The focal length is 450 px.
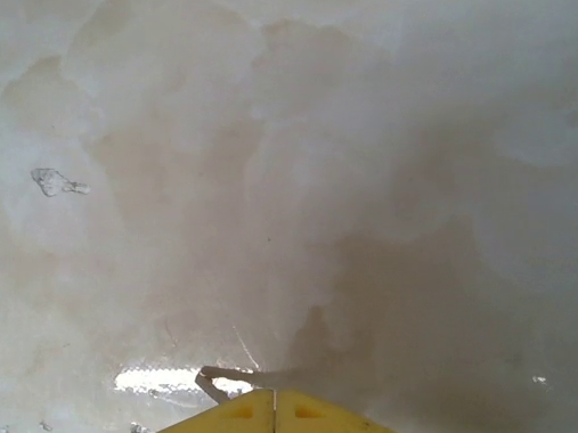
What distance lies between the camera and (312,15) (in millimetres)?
97

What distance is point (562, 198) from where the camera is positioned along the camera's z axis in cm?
9.2

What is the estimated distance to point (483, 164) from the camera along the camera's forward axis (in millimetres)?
94

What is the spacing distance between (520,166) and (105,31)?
0.097 m

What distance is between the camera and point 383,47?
3.75 inches

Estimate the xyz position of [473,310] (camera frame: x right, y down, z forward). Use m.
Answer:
(0.040, 0.020, 0.097)

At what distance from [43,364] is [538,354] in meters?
0.123

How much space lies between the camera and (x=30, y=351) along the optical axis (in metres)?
0.119

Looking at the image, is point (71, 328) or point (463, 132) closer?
point (463, 132)

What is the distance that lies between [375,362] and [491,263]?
0.110ft

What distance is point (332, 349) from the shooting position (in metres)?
0.103

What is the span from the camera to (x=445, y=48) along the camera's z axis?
0.093 meters

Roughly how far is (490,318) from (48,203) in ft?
0.359

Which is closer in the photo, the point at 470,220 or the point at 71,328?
the point at 470,220

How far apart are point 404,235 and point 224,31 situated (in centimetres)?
6.0

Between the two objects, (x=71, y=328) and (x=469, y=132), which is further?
(x=71, y=328)

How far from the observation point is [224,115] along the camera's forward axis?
103 millimetres

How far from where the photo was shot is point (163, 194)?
10.7cm

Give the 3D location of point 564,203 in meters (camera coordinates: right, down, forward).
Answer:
(0.055, -0.003, 0.092)

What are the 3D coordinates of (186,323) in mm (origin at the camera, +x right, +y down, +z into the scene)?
(-25, 26, 109)
